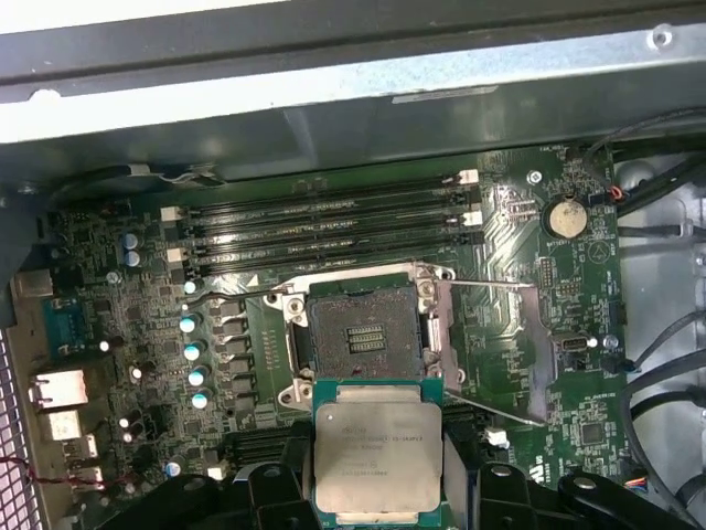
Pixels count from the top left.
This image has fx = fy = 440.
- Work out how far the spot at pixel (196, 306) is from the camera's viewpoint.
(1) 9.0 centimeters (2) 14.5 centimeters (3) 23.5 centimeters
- (3)
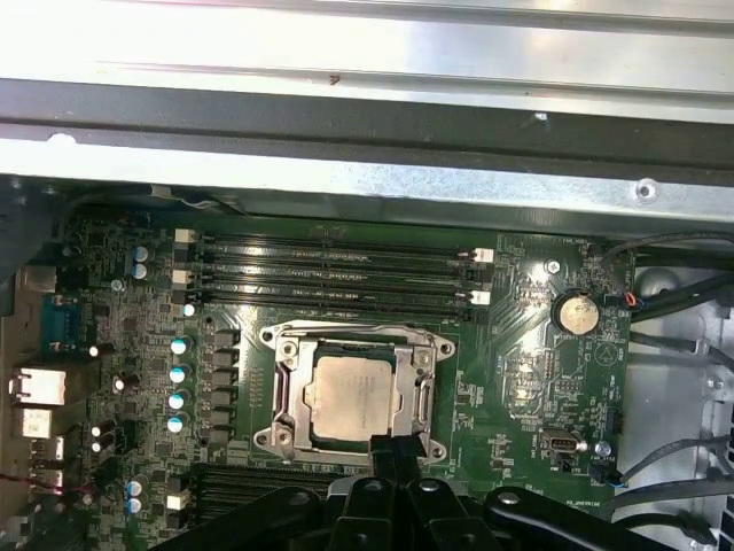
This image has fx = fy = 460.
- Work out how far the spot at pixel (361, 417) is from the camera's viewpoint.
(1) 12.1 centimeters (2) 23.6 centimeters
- (2)
